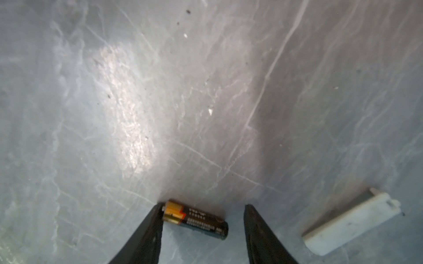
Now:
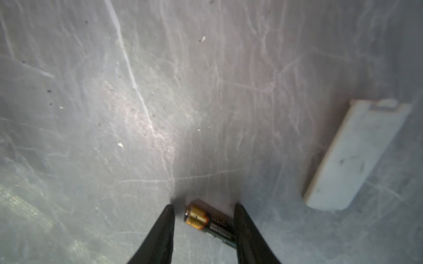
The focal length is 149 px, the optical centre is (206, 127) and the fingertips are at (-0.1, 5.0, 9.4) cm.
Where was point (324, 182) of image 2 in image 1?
[328, 232]
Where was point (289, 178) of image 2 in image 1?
[305, 216]
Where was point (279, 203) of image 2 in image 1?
[285, 232]
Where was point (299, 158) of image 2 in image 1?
[320, 207]
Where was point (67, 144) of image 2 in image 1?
[156, 71]
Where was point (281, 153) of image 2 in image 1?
[315, 196]
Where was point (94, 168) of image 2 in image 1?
[162, 113]
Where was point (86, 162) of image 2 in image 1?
[159, 102]
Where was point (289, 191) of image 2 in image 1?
[297, 226]
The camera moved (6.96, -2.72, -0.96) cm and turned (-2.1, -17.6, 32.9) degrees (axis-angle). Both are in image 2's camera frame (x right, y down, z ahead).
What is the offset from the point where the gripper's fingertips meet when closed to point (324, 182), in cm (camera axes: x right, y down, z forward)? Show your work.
Same point in image 1: (328, 232)
Lens distortion: small
With the camera's turn undone = (328, 232) rotated by (2.1, 17.6, -32.9) degrees = (494, 136)
Parallax in x = 494 - 324 = 170 px
Pixels from centre = 494 - 206 = 288 px
Depth = (focal length * move right - pixels from centre * move ahead) / parallax = (149 * 6.96 - 288 * (-0.96)) / 170 = (1037.04 - (-276.48)) / 170 = 1313.52 / 170 = 7.7 cm
Right of the camera ~ 6.2 cm
Down from the camera ~ 2.7 cm
From the fingertips = (right, down, depth) - fingertips = (6.2, 2.7, 7.7) - (-0.1, 5.0, 9.4) = (6.3, -2.3, -1.7) cm
Is that point where the fingertips would close? no
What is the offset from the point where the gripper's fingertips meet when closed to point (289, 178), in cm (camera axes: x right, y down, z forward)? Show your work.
Same point in image 1: (305, 216)
Lens distortion: small
With the camera's turn undone = (305, 216) rotated by (2.1, 17.6, -32.9) degrees = (437, 133)
Parallax in x = 437 - 289 = 148 px
Pixels from centre = 437 - 206 = 231 px
Depth = (focal length * move right - pixels from centre * move ahead) / parallax = (149 * 6.96 - 231 * (-0.96)) / 148 = (1037.04 - (-221.76)) / 148 = 1258.8 / 148 = 8.5 cm
Right of the camera ~ 4.8 cm
Down from the camera ~ 2.7 cm
From the fingertips = (right, down, depth) - fingertips = (4.8, 2.7, 8.5) - (-0.1, 5.0, 9.4) = (4.9, -2.3, -0.9) cm
Is that point where the fingertips would close? no
